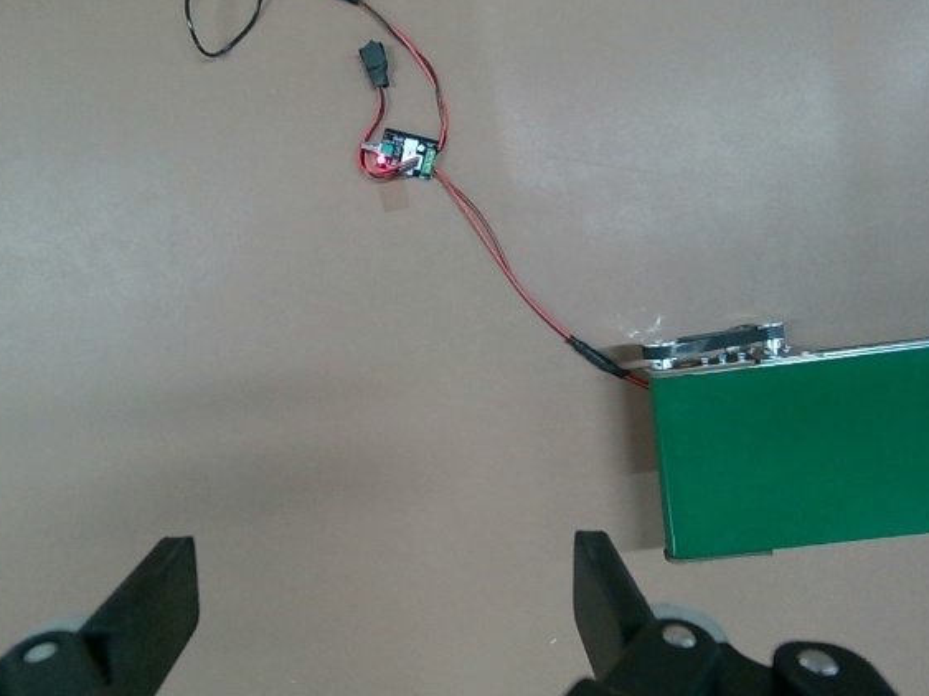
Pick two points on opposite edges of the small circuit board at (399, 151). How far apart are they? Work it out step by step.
True size ≈ 5.2 cm
Opposite edges: (378, 146), (435, 161)
Apparent size = √((435 - 378)² + (161 - 146)²) = 59 px
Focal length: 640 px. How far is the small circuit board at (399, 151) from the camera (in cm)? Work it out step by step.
Distance from the camera = focal length × true size / apparent size = 640 × 5.2 / 59 = 56.4 cm
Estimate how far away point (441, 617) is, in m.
0.597
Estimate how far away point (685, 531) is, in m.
0.511
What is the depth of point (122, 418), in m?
0.598
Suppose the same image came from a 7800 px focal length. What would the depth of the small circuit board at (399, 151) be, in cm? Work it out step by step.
Distance from the camera = focal length × true size / apparent size = 7800 × 5.2 / 59 = 687.5 cm
